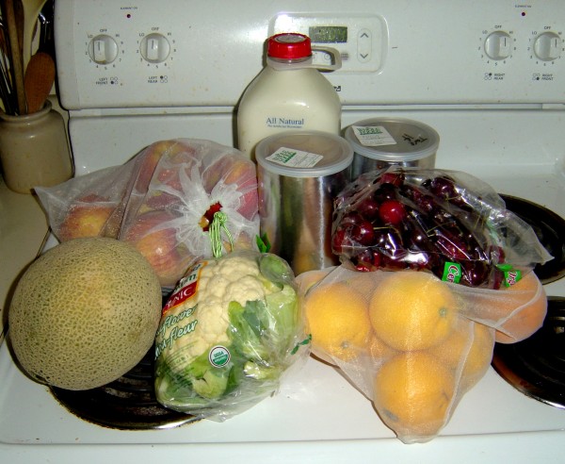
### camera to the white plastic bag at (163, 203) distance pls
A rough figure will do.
Around 92cm

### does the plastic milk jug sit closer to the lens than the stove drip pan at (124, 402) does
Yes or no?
No

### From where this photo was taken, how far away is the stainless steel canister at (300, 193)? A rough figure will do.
Around 88cm

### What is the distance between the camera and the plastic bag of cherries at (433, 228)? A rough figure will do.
Around 83cm

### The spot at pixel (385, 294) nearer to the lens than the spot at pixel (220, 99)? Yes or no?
Yes

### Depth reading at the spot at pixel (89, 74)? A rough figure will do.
Around 102cm

